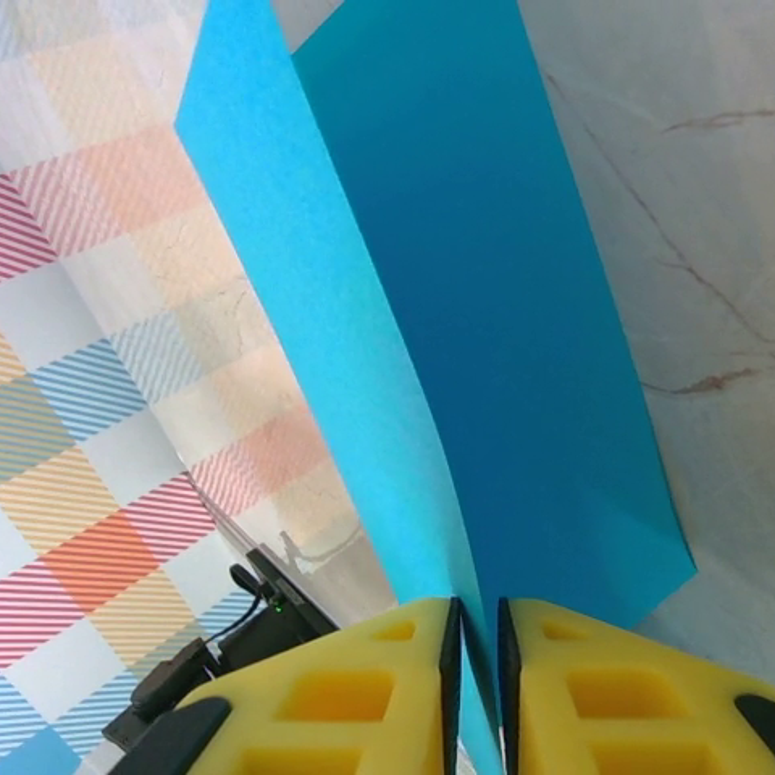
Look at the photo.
the paper @ (493, 356) offset above or below gripper aim (wrist camera) - up by 4 centimeters
the paper @ (493, 356) depth estimate - 8 centimeters
